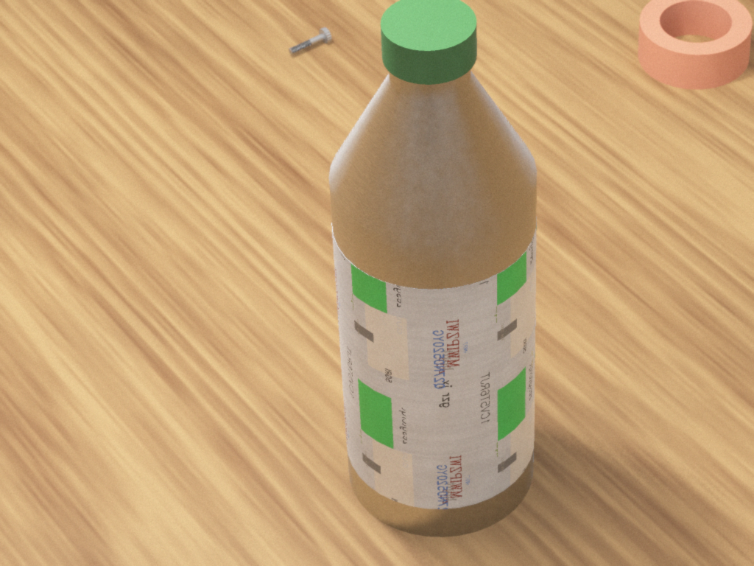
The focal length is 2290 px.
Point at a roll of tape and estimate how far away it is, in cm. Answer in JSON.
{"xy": [694, 57], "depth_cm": 100.0}
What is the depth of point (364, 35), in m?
1.051
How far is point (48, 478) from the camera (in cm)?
85.2
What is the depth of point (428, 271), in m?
0.738
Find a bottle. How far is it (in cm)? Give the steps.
Location: (436, 285)
Endpoints: (335, 268), (535, 268)
Apparent span = 535 - 335 = 200 px
True span ≈ 6.7 cm
Distance from the camera = focal length · true span / apparent span = 2290 · 6.7 / 200 = 76.7 cm
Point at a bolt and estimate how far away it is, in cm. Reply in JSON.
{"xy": [322, 36], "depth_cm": 104.4}
